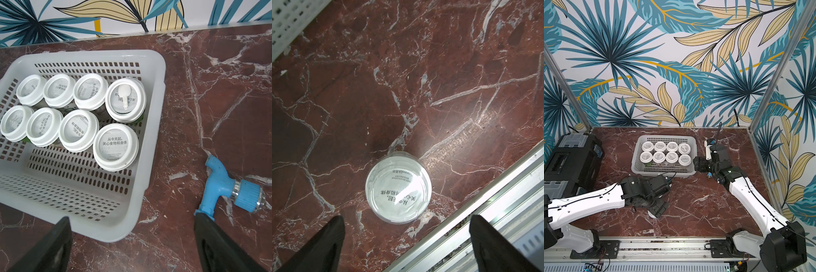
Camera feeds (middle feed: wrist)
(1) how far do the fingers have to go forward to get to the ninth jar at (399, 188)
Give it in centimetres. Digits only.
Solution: 6.2
